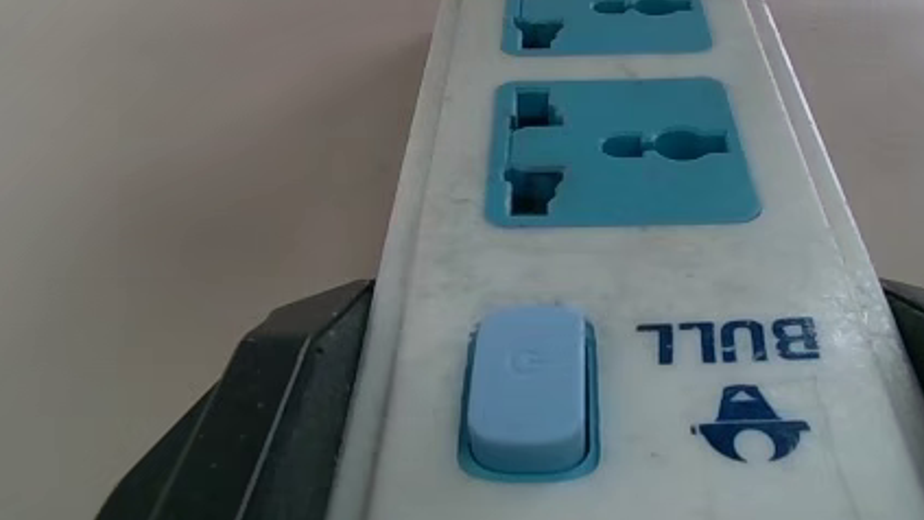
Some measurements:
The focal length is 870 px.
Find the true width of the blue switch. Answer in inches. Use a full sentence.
The estimated width of the blue switch is 0.4 inches.
